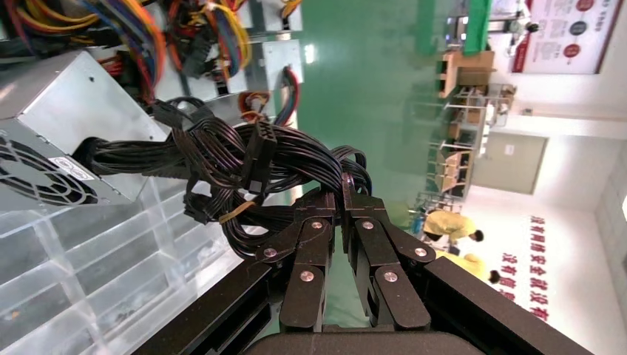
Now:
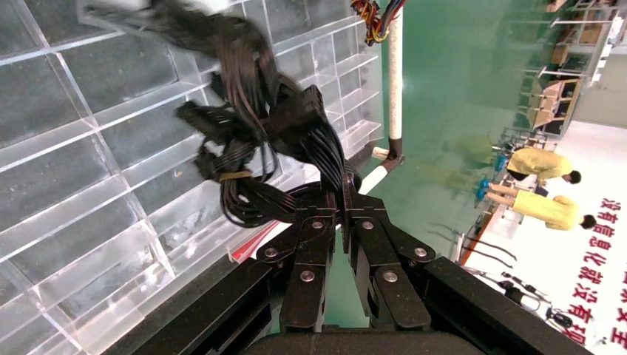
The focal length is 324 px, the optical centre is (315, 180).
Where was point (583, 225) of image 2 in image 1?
[491, 280]
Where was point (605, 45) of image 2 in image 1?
[484, 125]
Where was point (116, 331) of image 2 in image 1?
out of view
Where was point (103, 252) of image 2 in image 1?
out of view
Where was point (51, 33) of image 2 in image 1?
out of view
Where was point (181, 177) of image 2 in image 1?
[20, 313]
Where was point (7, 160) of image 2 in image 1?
out of view
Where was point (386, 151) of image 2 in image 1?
hidden
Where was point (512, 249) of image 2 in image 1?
hidden
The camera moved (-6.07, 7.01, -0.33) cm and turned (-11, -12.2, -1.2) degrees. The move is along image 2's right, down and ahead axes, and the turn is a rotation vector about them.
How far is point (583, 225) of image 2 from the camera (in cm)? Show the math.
Same point in image 1: (491, 280)
Lens distortion: small
Without the rotation = (491, 280) rotated by (11, 12.2, 1.2) degrees = (581, 229)
Disparity in y = 229 − 225 = 4 px, too small to triangulate
Depth by eye ≈ 500.8 cm
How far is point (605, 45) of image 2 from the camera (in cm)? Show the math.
Same point in image 1: (484, 125)
Lens distortion: small
Without the rotation = (484, 125) rotated by (11, 12.2, 1.2) degrees = (601, 48)
Disparity in x = 601 − 605 = -4 px, too small to triangulate
Depth by eye ≈ 559.6 cm
